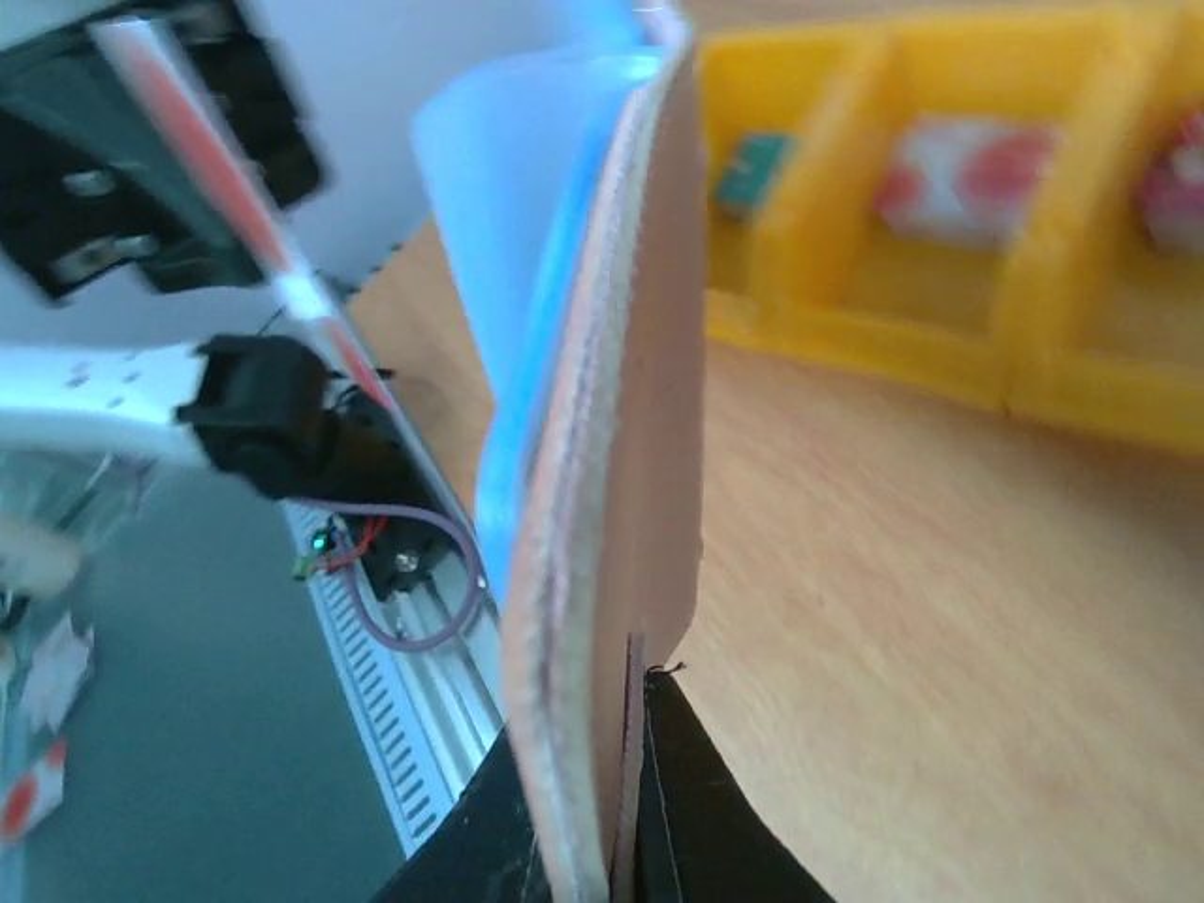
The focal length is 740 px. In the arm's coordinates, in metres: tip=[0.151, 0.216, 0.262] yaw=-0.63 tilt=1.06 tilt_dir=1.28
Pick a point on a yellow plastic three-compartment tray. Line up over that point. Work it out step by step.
Yellow plastic three-compartment tray: at (1073, 328)
Going straight down, the gripper lands at: (939, 813)
Offset right in the image ≈ 0.095 m
Offset up in the image ≈ 0.178 m
Image right, in the arm's axes = (cos(yaw), sin(yaw)) = (cos(-0.63), sin(-0.63)) = (0.808, -0.589)
Image up, in the arm's axes = (-sin(yaw), cos(yaw)) = (0.589, 0.808)
Move = offset right * image right + offset up * image up = 0.095 * (0.808, -0.589) + 0.178 * (0.589, 0.808) = (0.182, 0.088) m
Goal = tip + move = (0.151, 0.216) + (0.182, 0.088) = (0.333, 0.304) m
Length of the move = sqrt(0.182^2 + 0.088^2) = 0.202 m
Lined up to begin with (within 0.02 m)? 0.202 >= 0.02, so no
